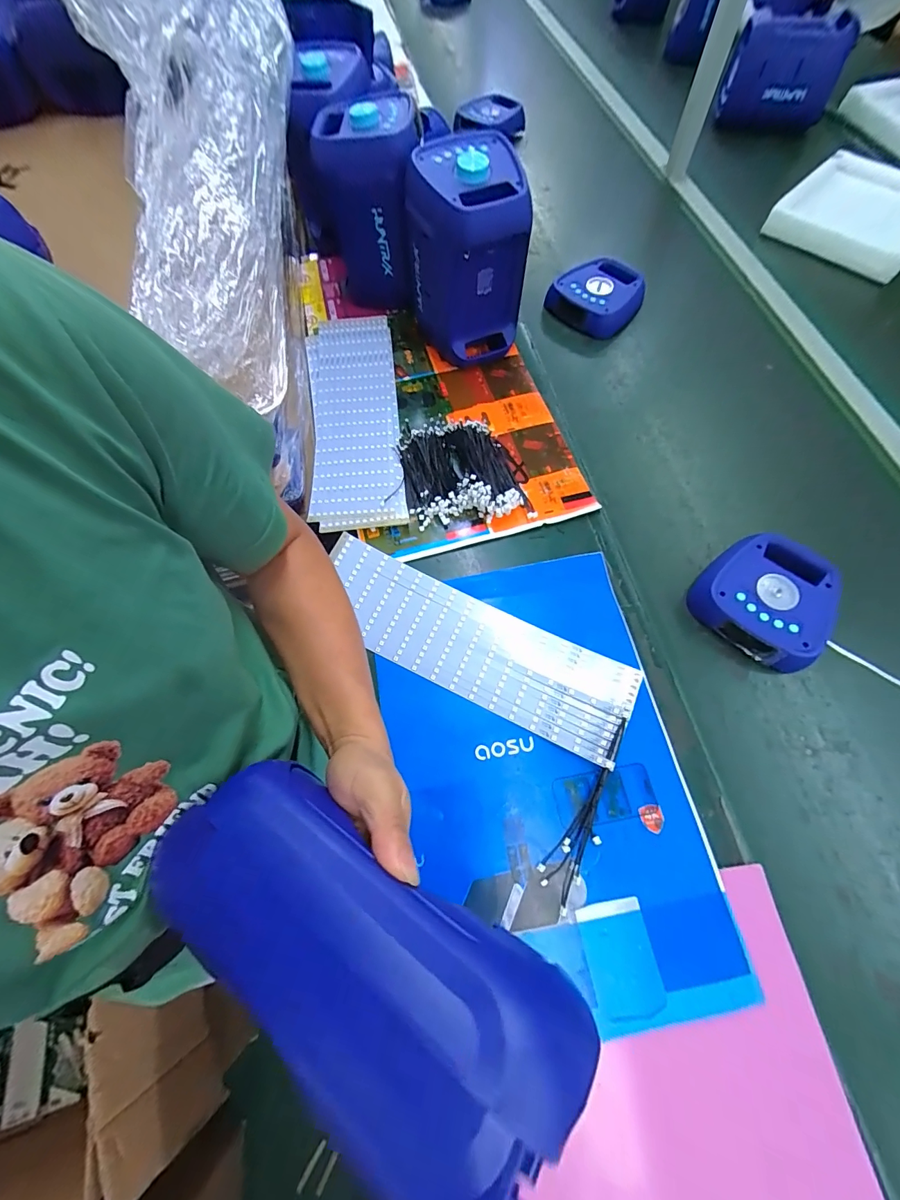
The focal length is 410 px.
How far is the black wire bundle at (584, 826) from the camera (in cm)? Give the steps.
Opposite edges: (625, 726), (560, 891)
Physical size ≈ 20.4 cm
Size in pixels = sqrt((625 - 560)^2 + (891 - 726)^2) = 177 px
Distance from the camera = focal length * physical size / size in pixels = 410 * 20.4 / 177 = 47.3 cm
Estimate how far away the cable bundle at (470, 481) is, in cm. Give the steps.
Opposite edges: (403, 474), (526, 474)
Physical size ≈ 19.6 cm
Size in pixels = 526 - 403 = 123 px
Distance from the camera = focal length * physical size / size in pixels = 410 * 19.6 / 123 = 65.3 cm
